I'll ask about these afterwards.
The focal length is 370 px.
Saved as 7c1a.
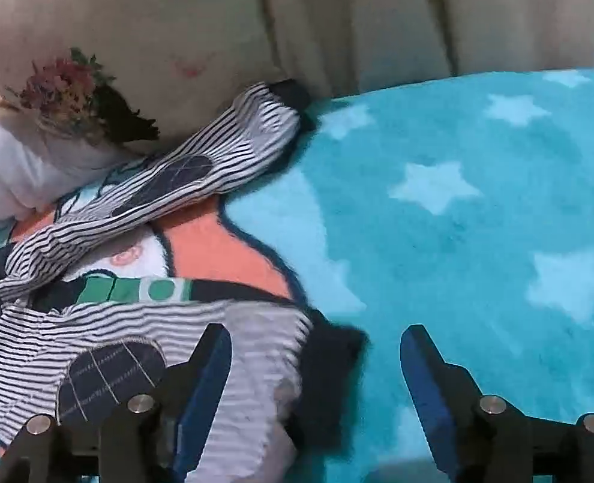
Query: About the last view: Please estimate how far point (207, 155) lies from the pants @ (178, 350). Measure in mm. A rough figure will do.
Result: 182 mm
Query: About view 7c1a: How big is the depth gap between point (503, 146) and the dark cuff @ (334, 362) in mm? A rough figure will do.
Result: 66 mm
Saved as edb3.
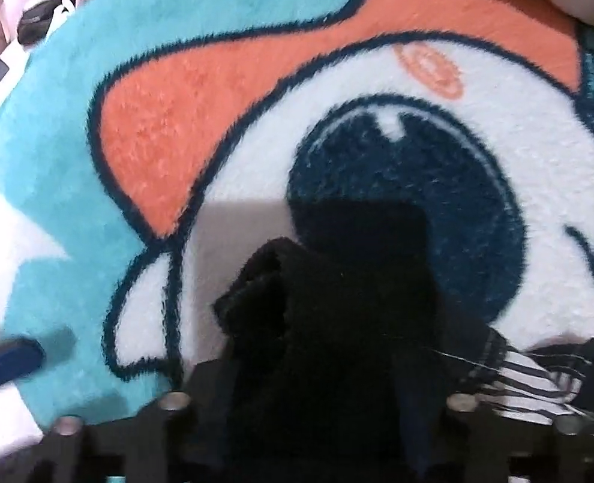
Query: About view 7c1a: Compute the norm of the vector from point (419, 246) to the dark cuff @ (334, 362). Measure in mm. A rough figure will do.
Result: 90 mm
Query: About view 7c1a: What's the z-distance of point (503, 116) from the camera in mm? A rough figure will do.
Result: 255 mm
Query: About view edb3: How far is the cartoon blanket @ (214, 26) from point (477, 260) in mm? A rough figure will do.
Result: 164 mm
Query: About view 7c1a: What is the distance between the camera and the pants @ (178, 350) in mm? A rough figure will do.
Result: 213 mm
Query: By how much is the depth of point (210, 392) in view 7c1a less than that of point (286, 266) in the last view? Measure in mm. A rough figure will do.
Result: 24 mm
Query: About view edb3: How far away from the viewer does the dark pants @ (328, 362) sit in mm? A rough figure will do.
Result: 102 mm
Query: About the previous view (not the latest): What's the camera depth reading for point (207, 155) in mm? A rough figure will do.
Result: 323 mm
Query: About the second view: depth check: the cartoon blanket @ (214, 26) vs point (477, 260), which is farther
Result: The cartoon blanket @ (214, 26)
